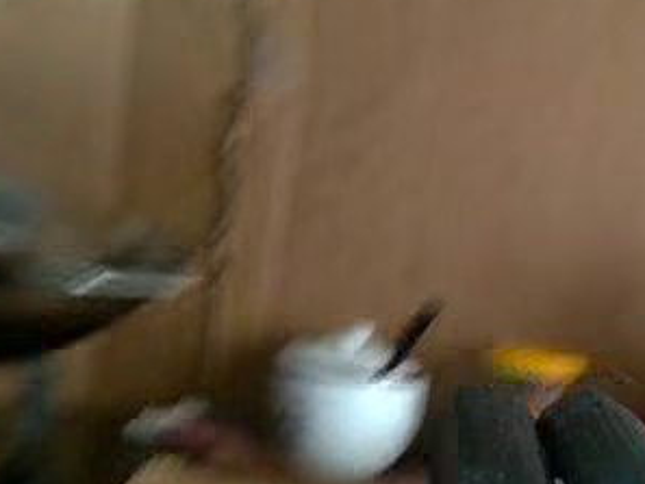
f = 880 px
Query: How much more depth does point (157, 198) have than point (504, 463)? Answer in a sentence.
Result: The depth gap between point (504, 463) and the farther point (157, 198) is 752 mm.
Query: Give the depth of point (209, 40) relative to the camera. Answer in a sentence.
Result: The camera sees point (209, 40) at a depth of 817 mm.
Query: which of point (576, 456) and point (344, 259) does the camera see from farther away
Answer in a sentence.
Result: Of the two, point (576, 456) and point (344, 259), the farther is point (344, 259).
Query: depth of point (176, 126)
Answer in a sentence.
Result: Point (176, 126) appears at a camera distance of 822 mm.
Query: Please verify whether the lens is less than 400 mm from point (567, 137). Answer yes or no.
Result: no
Query: How far is point (344, 259) away from point (576, 456)? Answer in a sentence.
Result: Measured point to point, point (344, 259) and point (576, 456) are 689 mm apart.
